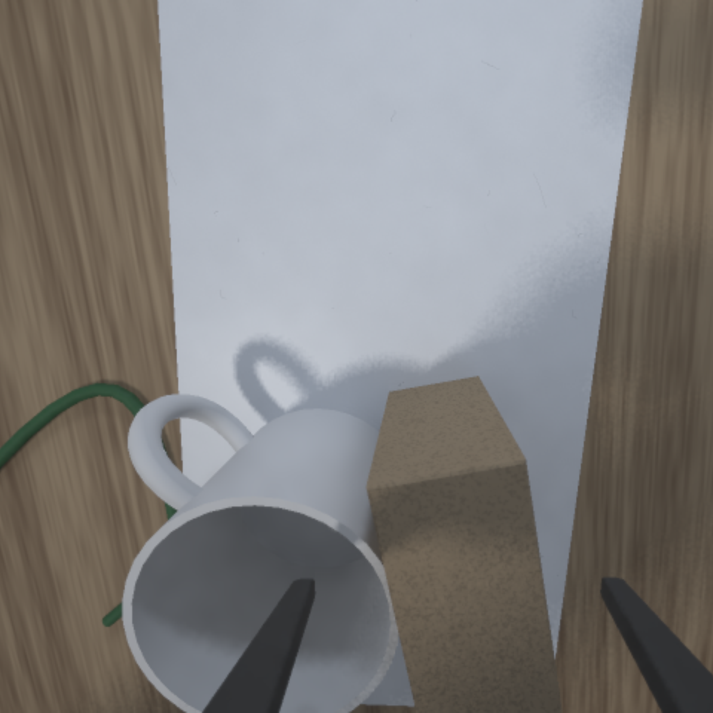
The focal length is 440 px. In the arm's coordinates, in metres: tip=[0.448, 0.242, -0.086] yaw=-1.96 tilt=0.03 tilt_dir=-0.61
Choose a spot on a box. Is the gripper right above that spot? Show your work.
Box: pixel (462, 553)
Where the gripper would land: (456, 573)
Error right in the picture ≈ 0.002 m
Error up in the picture ≈ 0.006 m
Picture right, in the arm's axes = (cos(yaw), sin(yaw)) = (cos(-1.96), sin(-1.96)) = (-0.379, -0.925)
Picture up, in the arm's axes = (-sin(yaw), cos(yaw)) = (0.925, -0.379)
Move = error right * picture right + error up * picture up = 0.002 * (-0.379, -0.925) + 0.006 * (0.925, -0.379) = (0.005, -0.004) m
Goal = tip + move = (0.448, 0.242) + (0.005, -0.004) = (0.453, 0.238) m
Distance to move = sqrt(0.005^2 + (-0.004)^2) = 0.006 m
Lined up (within 0.02 m)? 0.006 < 0.02, so yes
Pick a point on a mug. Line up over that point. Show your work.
Mug: pixel (259, 556)
Where the gripper would land: (456, 573)
Error right in the picture ≈ -0.092 m
Error up in the picture ≈ -0.056 m (measured parallel to the ground, though from here the point appears above the landing spot)
Picture right, in the arm's axes = (cos(yaw), sin(yaw)) = (cos(-1.96), sin(-1.96)) = (-0.379, -0.925)
Picture up, in the arm's axes = (-sin(yaw), cos(yaw)) = (0.925, -0.379)
Move = error right * picture right + error up * picture up = -0.092 * (-0.379, -0.925) + (-0.056) * (0.925, -0.379) = (-0.017, 0.106) m
Goal = tip + move = (0.448, 0.242) + (-0.017, 0.106) = (0.431, 0.348) m
Distance to move = sqrt((-0.017)^2 + 0.106^2) = 0.107 m
Lined up before moving (within 0.02 m)? 0.107 >= 0.02, so no
